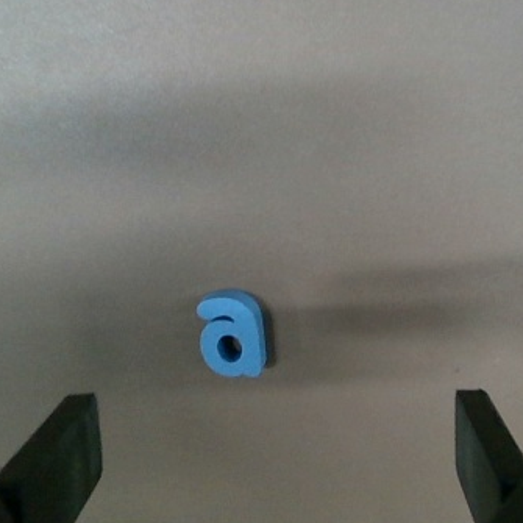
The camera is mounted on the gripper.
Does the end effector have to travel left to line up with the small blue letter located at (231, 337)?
yes

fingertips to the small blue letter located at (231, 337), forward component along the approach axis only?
Roughly 7.3 cm ahead of the tips.

